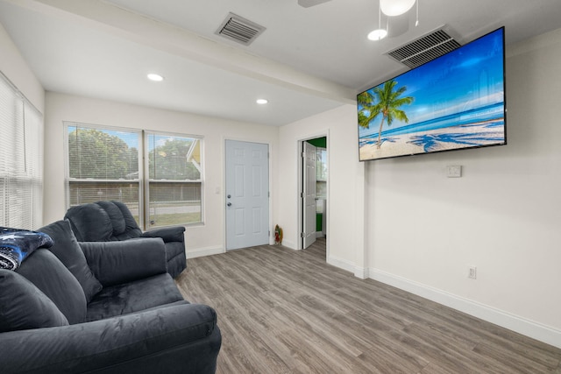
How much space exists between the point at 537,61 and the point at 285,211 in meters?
3.83

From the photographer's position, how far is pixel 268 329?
2.09 meters

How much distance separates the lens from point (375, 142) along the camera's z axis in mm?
2859

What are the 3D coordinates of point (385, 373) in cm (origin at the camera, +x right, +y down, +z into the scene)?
(69, 123, 161)

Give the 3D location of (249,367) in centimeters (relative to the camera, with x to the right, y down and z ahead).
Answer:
(-21, 123, 167)

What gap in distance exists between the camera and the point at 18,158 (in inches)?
89.0

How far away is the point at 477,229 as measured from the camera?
231cm

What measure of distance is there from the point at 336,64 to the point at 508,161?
180 cm

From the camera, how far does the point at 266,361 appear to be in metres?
1.72

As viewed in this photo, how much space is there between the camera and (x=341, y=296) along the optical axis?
8.92 feet

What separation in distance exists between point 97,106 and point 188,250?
2.47m

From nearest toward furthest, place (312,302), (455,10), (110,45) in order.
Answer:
1. (455,10)
2. (110,45)
3. (312,302)

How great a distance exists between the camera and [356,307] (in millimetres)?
2469

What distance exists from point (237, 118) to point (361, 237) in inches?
114

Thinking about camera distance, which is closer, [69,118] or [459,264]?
[459,264]

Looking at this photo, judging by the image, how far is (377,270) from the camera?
3.20 metres

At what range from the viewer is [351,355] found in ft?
5.85

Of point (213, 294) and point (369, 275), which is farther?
point (369, 275)

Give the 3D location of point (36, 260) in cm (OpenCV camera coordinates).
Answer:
(-115, 35, 116)

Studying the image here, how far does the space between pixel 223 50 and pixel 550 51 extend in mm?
2660

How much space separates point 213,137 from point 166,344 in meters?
3.75

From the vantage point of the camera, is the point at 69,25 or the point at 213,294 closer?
the point at 69,25

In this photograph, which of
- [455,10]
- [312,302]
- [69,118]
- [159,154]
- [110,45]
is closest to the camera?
[455,10]
